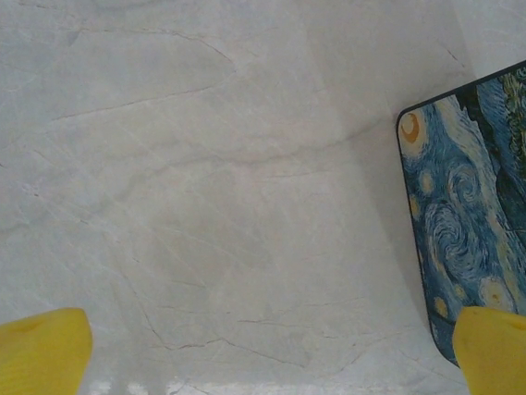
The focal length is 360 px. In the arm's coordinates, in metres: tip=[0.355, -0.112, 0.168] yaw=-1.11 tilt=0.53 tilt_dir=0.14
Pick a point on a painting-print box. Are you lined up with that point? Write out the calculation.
Painting-print box: pixel (484, 147)
Where the gripper would land: (228, 253)
Offset right in the image ≈ 0.121 m
Offset up in the image ≈ 0.061 m
Image right, in the arm's axes = (cos(yaw), sin(yaw)) = (cos(-1.11), sin(-1.11)) = (0.445, -0.896)
Image up, in the arm's axes = (-sin(yaw), cos(yaw)) = (0.896, 0.445)
Move = offset right × image right + offset up × image up = 0.121 × (0.445, -0.896) + 0.061 × (0.896, 0.445) = (0.109, -0.081) m
Goal = tip + move = (0.355, -0.112) + (0.109, -0.081) = (0.464, -0.193) m
Length of the move = √(0.109² + (-0.081)²) = 0.136 m
Lined up (within 0.02 m)? 0.136 ≥ 0.02, so no
